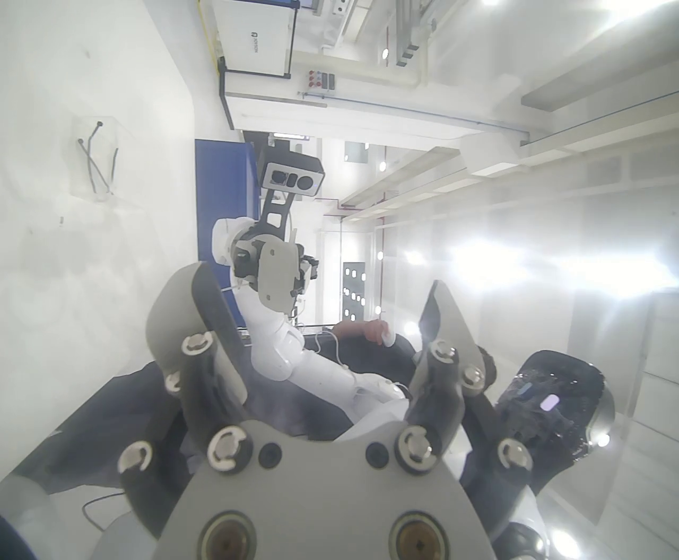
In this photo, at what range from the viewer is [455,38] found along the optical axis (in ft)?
13.22

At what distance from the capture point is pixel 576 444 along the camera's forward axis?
0.39 meters

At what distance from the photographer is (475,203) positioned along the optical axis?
215.53 inches

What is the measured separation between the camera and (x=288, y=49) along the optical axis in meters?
3.48

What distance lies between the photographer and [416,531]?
0.05 meters

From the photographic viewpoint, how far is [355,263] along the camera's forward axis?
25.965ft

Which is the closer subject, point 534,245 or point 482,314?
point 534,245

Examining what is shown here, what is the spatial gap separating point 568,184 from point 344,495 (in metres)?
5.90

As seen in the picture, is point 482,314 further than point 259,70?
Yes

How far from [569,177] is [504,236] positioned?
1.39 meters

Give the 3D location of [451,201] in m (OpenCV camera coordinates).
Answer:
(2.889, -1.875, 5.981)

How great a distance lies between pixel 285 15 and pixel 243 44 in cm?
79.6

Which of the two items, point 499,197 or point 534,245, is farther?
point 499,197

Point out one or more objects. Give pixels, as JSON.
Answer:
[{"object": "clear tray", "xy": [107, 132]}]

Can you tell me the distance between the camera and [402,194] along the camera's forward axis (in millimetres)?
6376

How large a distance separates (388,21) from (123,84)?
6132mm

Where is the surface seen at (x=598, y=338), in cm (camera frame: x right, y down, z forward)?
(425.5, 92.2, 372.4)

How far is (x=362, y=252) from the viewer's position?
802.4cm
